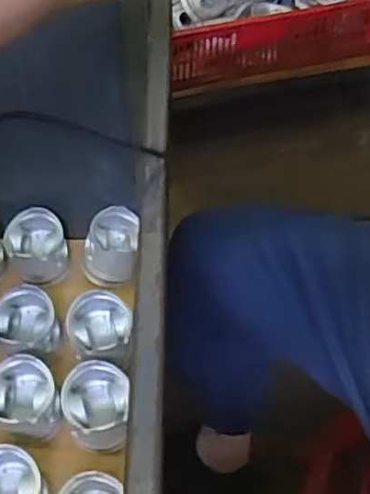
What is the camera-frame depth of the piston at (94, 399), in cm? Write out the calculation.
Edges: (94, 359), (94, 451)
Physical span parallel to the image plane ≈ 12.0 cm
Apparent span = 451 − 359 = 92 px
Focal length ≈ 620 px
Depth = focal length × physical span / apparent span = 620 × 12.0 / 92 = 80.9 cm
